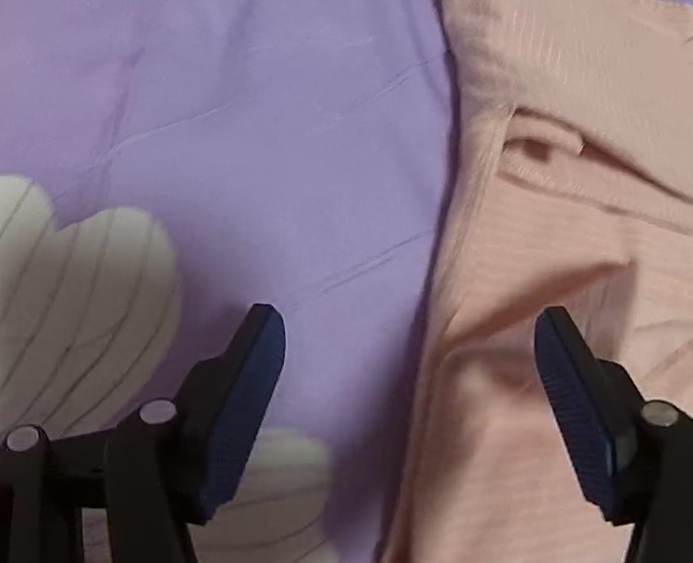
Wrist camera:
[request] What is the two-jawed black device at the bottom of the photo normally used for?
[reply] Grasping and holding objects
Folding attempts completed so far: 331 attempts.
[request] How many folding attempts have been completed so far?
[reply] A total of 331 folding attempts have been completed so far.
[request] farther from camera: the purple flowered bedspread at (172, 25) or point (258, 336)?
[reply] purple flowered bedspread at (172, 25)
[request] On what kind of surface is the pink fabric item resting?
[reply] A purple patterned cloth
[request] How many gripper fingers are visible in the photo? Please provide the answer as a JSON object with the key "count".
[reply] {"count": 2}
